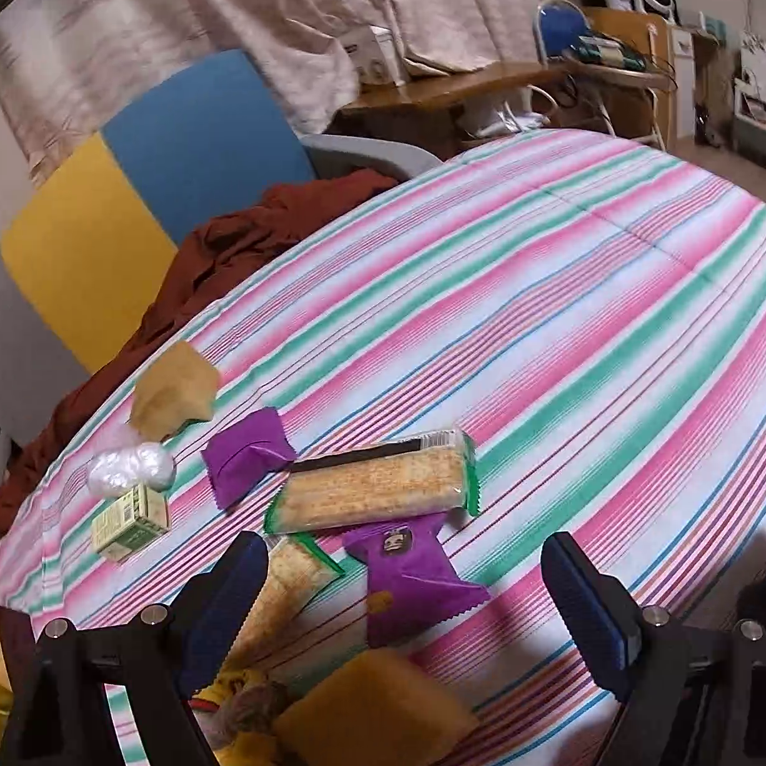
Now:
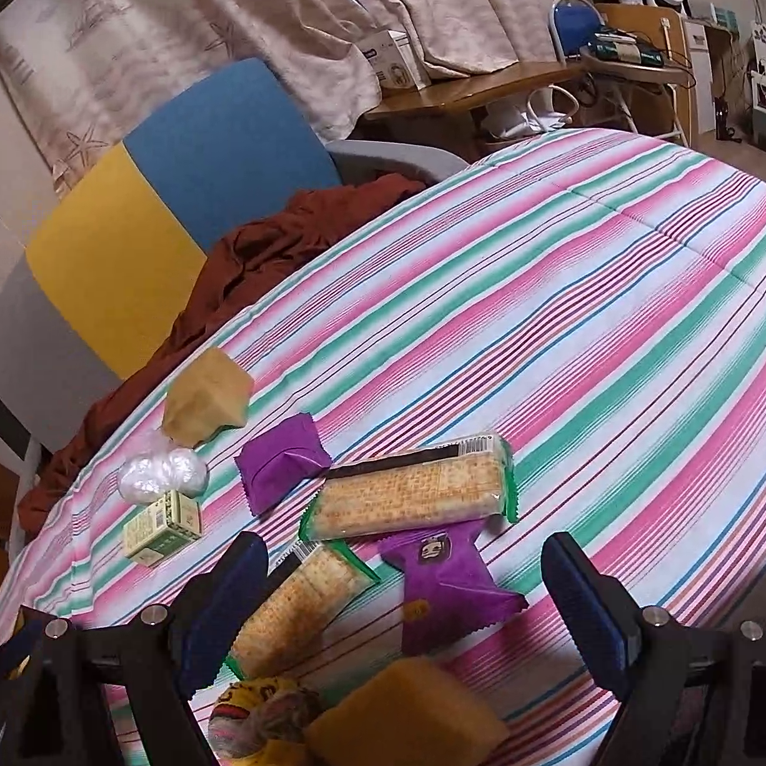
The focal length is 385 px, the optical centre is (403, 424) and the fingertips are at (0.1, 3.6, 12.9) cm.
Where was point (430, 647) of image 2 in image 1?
[395, 639]
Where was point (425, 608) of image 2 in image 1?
[389, 601]
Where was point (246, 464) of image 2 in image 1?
[212, 458]
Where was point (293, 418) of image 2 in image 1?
[259, 412]
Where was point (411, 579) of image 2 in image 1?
[374, 571]
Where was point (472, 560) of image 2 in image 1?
[435, 553]
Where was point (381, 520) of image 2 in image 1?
[344, 513]
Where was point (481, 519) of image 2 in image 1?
[443, 512]
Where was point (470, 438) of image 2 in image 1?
[432, 433]
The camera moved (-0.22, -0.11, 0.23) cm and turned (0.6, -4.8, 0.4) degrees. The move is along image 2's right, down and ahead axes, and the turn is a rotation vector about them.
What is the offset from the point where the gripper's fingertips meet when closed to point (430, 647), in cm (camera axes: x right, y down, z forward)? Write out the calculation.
Match in image 1: (395, 639)
Lens distortion: too large to triangulate
Estimated depth: about 14.7 cm
Right of the camera: about 1.2 cm
Down from the camera: about 9.7 cm
Offset = (right, down, depth) - fingertips = (1.2, 9.7, 14.7) - (0.1, 3.6, 12.9) = (1.1, 6.1, 1.8) cm
Between the fingers? no
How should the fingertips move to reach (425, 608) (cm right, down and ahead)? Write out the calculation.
Match in image 1: (389, 601)
Lens distortion: too large to triangulate
Estimated depth: about 14.7 cm
Right of the camera: about 0.9 cm
Down from the camera: about 7.7 cm
Offset = (right, down, depth) - fingertips = (0.9, 7.7, 14.7) - (0.1, 3.6, 12.9) = (0.8, 4.1, 1.8) cm
Between the fingers? no
